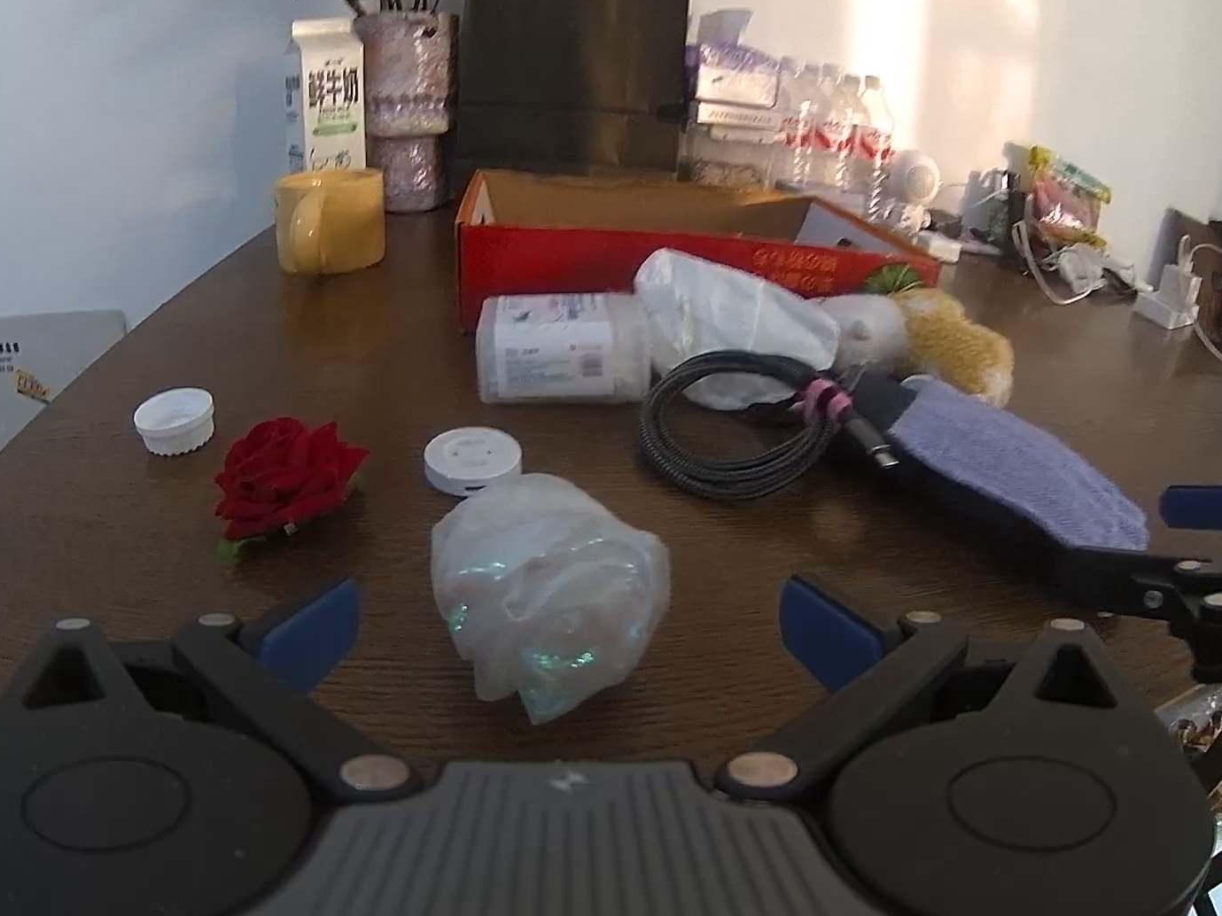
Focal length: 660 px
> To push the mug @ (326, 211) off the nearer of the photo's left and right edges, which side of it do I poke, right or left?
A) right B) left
A
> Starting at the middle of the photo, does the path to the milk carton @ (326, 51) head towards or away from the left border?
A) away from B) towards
B
